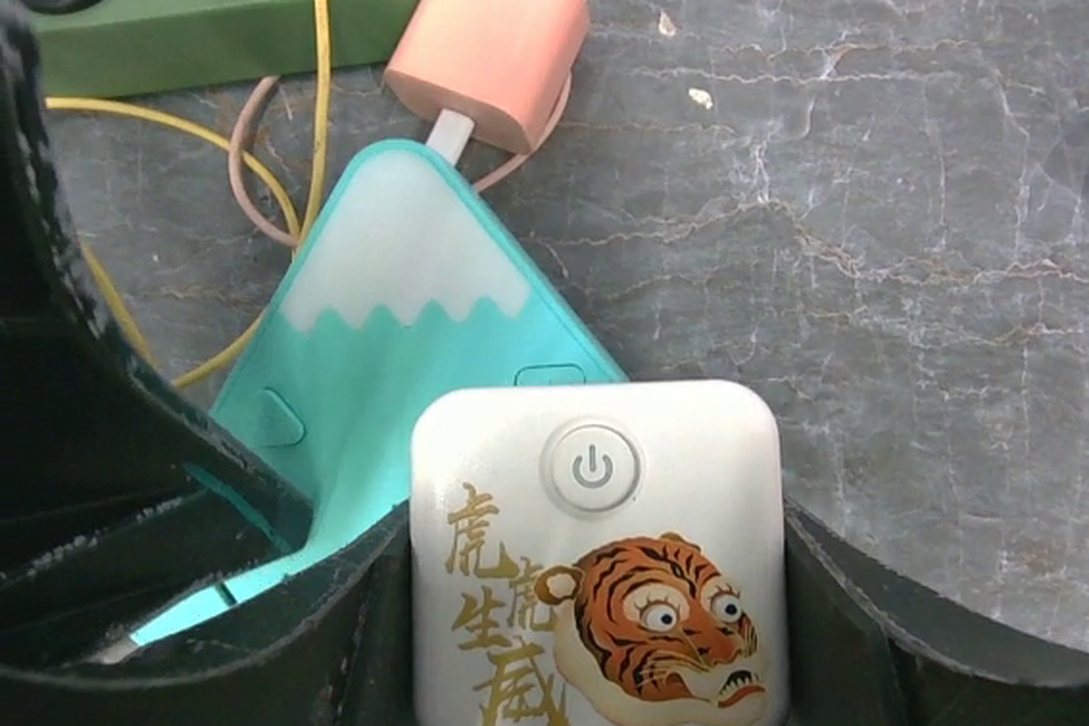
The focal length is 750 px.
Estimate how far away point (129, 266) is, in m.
0.218
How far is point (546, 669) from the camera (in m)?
0.107
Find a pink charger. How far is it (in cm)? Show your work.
Pixel: (488, 47)
Edges: (421, 2), (570, 64)
Size in the image = sqrt((570 - 421)^2 + (64 - 2)^2) = 161 px
True size ≈ 4.2 cm
Depth = focal length * true size / size in the image = 750 * 4.2 / 161 = 19.6 cm
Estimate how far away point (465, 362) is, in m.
0.171
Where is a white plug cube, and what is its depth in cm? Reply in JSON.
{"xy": [598, 613], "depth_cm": 10.8}
